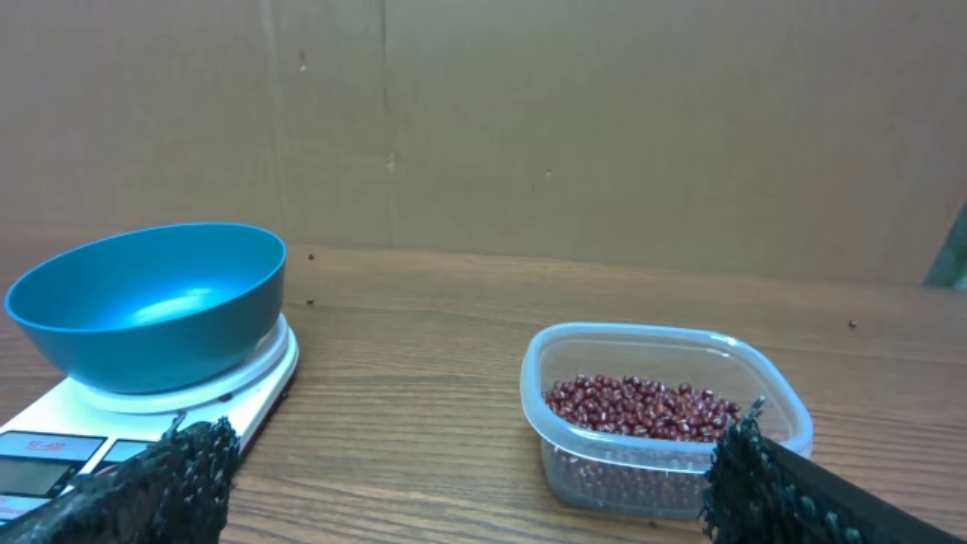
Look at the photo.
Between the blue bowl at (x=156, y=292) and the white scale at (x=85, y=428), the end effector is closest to the white scale.
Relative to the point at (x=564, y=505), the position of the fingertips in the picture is higher.
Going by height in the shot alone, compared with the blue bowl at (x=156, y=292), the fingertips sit lower.
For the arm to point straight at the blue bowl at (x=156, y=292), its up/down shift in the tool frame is 11.4 cm down.
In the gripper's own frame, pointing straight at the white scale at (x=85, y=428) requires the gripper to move down.
